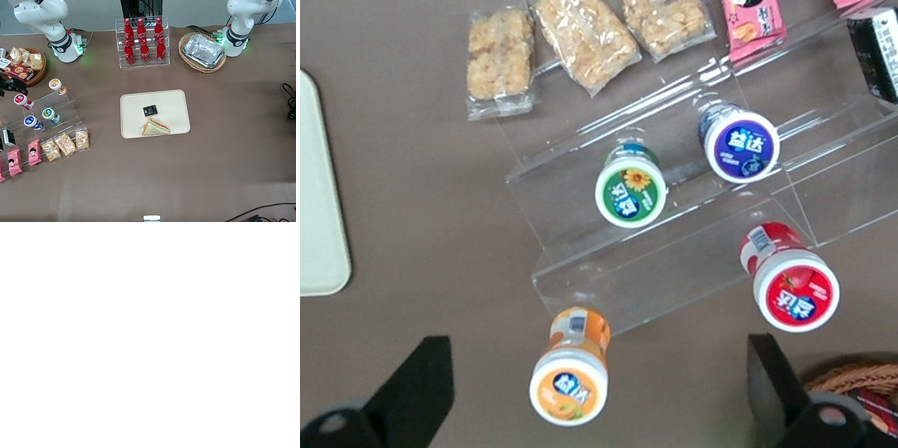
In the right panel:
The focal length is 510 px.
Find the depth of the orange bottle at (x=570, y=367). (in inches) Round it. About 14 in
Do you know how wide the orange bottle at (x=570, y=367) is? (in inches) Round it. About 2 in
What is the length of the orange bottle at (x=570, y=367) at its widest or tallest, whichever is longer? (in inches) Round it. About 4 in
